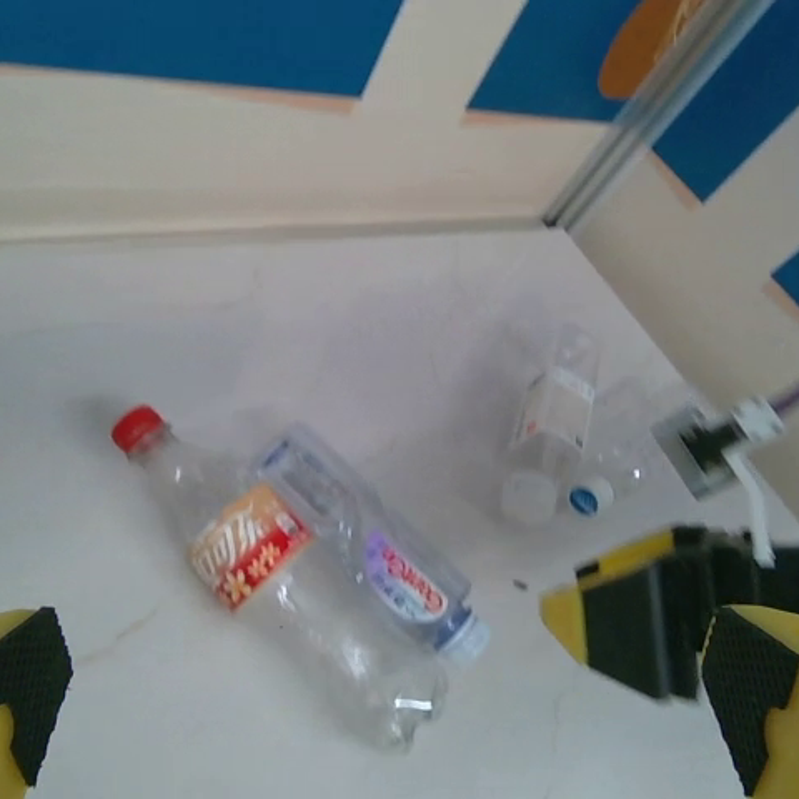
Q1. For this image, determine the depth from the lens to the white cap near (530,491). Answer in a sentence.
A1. From the viewpoint of this photo, the white cap near (530,491) is 47.7 centimeters away.

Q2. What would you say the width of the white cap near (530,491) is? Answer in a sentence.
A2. For the white cap near (530,491), the width is 4.1 centimeters.

